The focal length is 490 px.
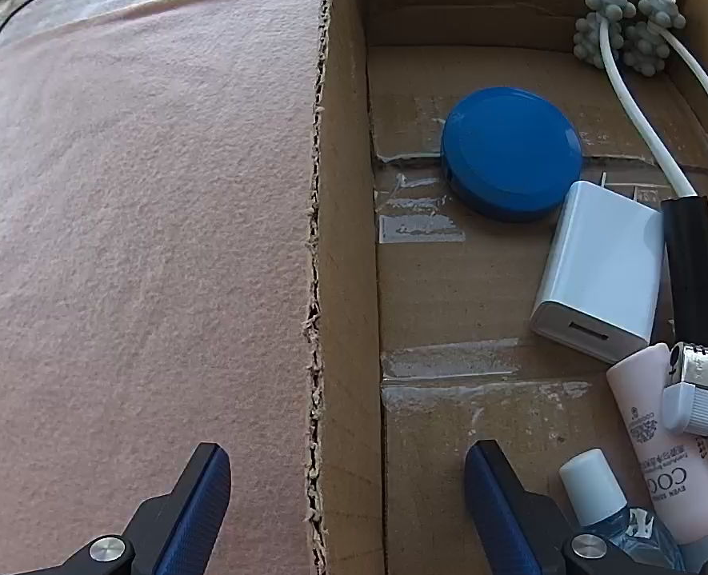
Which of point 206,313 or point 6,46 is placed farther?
point 6,46

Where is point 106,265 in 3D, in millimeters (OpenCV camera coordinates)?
(-92, -9, 168)

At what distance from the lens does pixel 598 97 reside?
0.188 metres

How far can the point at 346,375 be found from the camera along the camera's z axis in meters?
0.095

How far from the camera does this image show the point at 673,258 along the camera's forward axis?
4.90 inches

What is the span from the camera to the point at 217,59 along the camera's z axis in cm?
22.4

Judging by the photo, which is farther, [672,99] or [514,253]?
[672,99]

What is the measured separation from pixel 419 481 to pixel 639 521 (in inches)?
2.36

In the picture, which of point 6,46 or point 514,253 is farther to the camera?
point 6,46

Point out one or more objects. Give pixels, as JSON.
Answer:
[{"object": "cardboard box", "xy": [350, 305]}]

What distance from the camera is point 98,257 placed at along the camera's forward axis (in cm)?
17.0

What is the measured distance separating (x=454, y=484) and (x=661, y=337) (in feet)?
0.266

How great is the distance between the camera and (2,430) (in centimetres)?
14.0

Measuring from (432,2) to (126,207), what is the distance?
0.159 meters

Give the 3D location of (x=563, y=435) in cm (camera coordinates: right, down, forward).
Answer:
(5.9, 4.1, 12.5)

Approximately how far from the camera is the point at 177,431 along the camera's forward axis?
0.138 m

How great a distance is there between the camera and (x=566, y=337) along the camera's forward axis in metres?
0.133

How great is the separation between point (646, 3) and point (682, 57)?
28 millimetres
